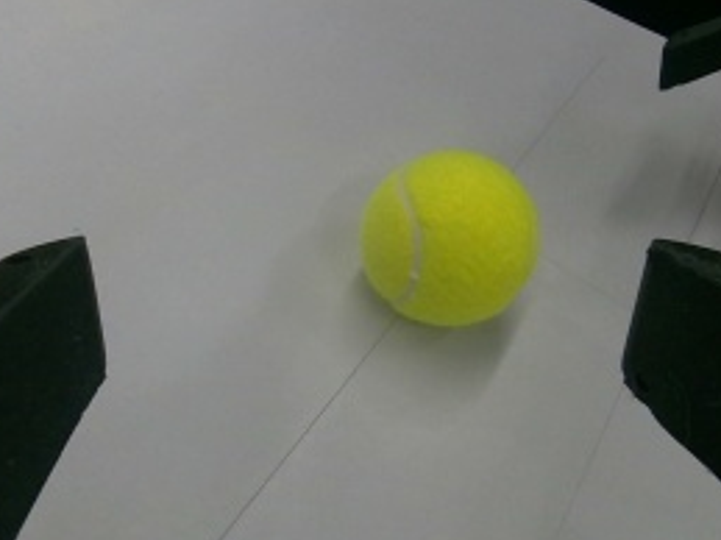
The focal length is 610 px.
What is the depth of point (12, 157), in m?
0.260
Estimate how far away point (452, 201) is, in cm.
20.3
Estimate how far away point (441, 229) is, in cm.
20.3
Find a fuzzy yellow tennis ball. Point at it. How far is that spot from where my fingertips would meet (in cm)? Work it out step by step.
Where the fingertips would meet: pixel (352, 294), depth: about 10.8 cm
Fuzzy yellow tennis ball: pixel (449, 221), depth: about 20.2 cm
Ahead = object depth - fingertip depth = 20.2 - 10.8 = 9.4 cm
Right of the fingertips: about 3.7 cm
Down from the fingertips: about -2.9 cm
Straight-line distance = sqrt(ahead^2 + right^2 + down^2) = sqrt(9.4^2 + 3.7^2 + (-2.9)^2) = 10.5 cm
